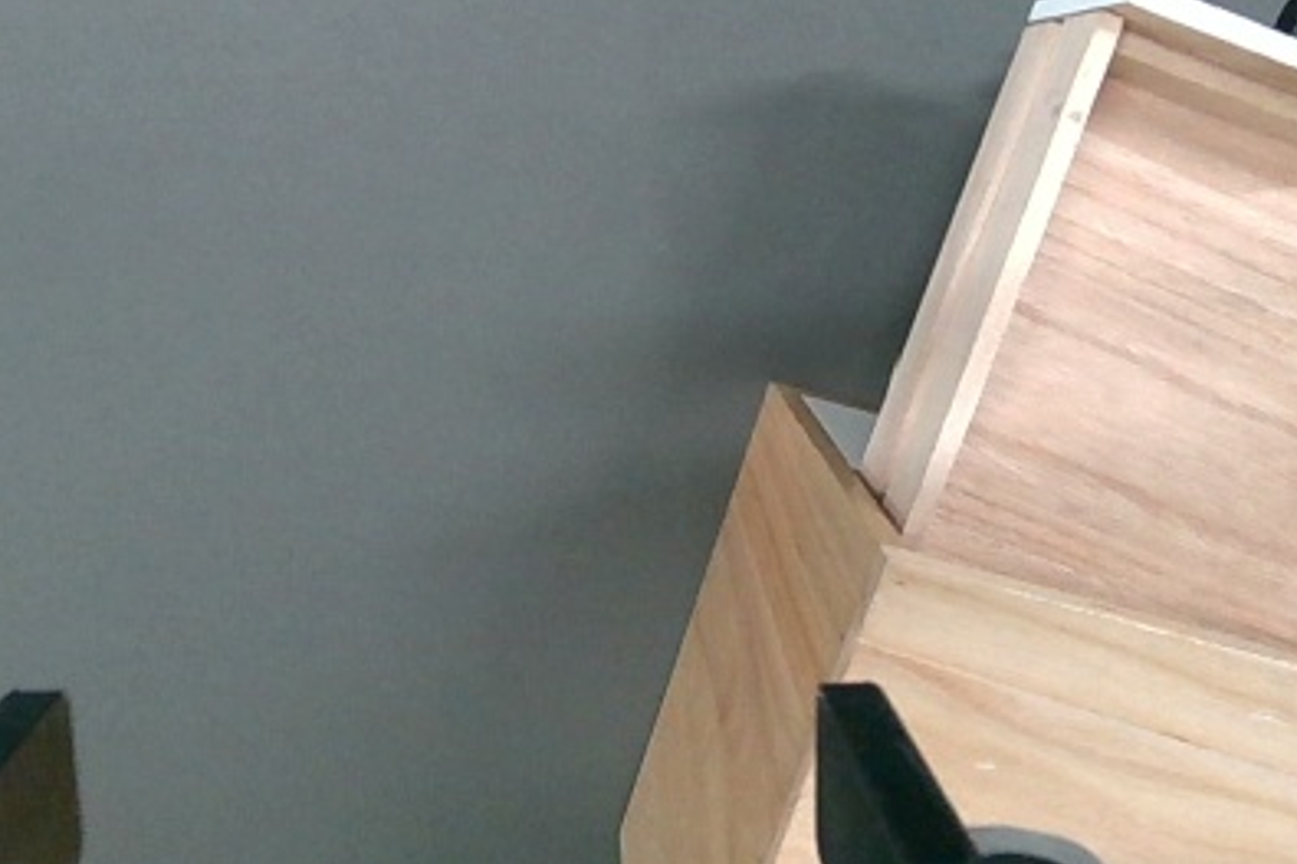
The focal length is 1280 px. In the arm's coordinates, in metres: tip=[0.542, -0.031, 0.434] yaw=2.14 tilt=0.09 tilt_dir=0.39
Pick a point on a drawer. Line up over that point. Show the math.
Drawer: at (1216, 372)
Where the gripper would land: (525, 256)
Error right in the image ≈ 0.272 m
Error up in the image ≈ -0.035 m
Image right, in the arm's axes = (cos(yaw), sin(yaw)) = (cos(2.14), sin(2.14)) = (-0.539, 0.842)
Image up, in the arm's axes = (-sin(yaw), cos(yaw)) = (-0.842, -0.539)
Move = error right · image right + error up · image up = 0.272 · (-0.539, 0.842) + (-0.035) · (-0.842, -0.539) = (-0.117, 0.248) m
New position = tip + move = (0.542, -0.031) + (-0.117, 0.248) = (0.425, 0.217) m
Length of the move = √((-0.117)² + 0.248²) = 0.274 m
Lined up before the move (within 0.02 m)? 0.274 ≥ 0.02, so no
